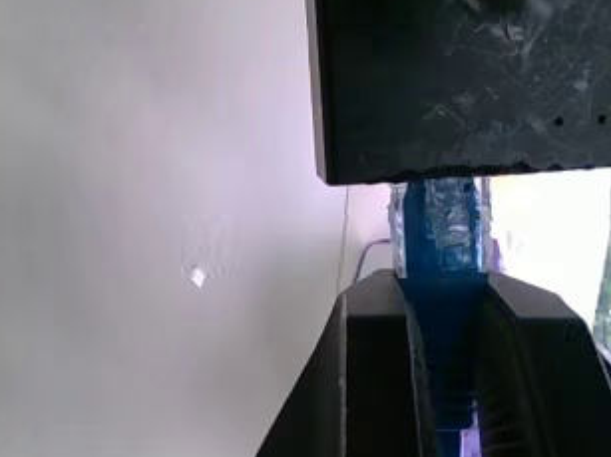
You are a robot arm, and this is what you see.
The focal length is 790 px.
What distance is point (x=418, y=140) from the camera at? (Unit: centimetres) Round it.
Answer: 7 cm.
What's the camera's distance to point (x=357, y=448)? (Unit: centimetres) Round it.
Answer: 7 cm.
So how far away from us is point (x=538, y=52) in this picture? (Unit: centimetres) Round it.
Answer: 7 cm.
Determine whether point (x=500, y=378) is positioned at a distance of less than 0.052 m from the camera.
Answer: Nope.
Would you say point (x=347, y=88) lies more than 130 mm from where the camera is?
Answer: Nope.
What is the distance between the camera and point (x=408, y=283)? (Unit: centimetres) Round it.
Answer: 9 cm.
